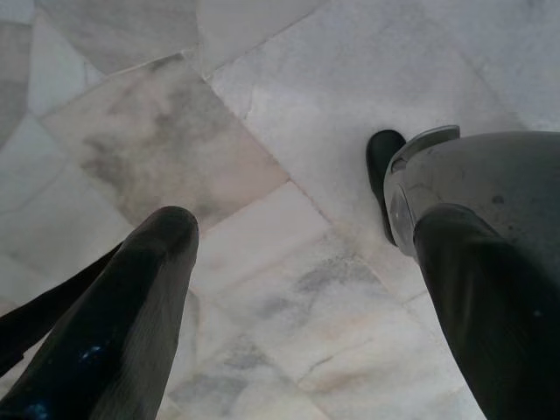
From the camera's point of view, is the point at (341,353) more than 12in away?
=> yes
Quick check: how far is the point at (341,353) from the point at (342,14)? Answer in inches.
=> 22.7in
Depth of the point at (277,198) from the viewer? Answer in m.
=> 0.608m
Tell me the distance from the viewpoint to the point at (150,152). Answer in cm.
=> 61.5cm
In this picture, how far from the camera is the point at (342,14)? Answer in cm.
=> 52.8cm
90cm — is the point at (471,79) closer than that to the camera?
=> yes
